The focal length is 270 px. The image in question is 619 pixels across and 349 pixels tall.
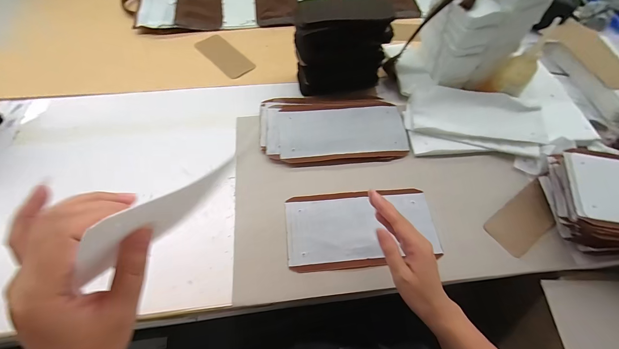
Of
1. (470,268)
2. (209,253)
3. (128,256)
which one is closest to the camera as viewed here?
(128,256)

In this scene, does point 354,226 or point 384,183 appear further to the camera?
point 384,183

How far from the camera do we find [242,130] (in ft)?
1.76

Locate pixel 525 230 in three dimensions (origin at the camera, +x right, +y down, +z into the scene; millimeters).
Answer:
(366, 95, 452)

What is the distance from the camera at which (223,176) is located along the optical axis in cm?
49.4

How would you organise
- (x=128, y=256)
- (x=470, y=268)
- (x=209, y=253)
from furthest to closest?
(x=470, y=268)
(x=209, y=253)
(x=128, y=256)

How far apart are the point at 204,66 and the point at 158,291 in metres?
0.49

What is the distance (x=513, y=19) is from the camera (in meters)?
0.47

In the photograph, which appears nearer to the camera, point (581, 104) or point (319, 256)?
point (319, 256)

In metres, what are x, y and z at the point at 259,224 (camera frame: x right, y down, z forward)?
(-0.085, 0.085, 0.450)

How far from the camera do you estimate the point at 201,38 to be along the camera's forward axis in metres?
0.67

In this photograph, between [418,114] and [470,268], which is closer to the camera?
[470,268]

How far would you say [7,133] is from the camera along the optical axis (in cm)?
52.6

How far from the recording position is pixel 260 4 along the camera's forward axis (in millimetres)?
736

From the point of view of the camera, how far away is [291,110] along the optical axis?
54.7 centimetres

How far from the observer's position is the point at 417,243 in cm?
31.6

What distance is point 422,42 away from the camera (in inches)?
24.09

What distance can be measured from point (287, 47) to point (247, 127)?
262mm

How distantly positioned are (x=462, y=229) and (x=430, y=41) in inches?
15.78

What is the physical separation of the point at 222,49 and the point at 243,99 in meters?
0.17

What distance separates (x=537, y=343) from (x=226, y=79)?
782 mm

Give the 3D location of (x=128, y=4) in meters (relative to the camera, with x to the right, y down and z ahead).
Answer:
(-0.479, -0.451, 0.707)

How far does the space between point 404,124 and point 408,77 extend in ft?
0.34
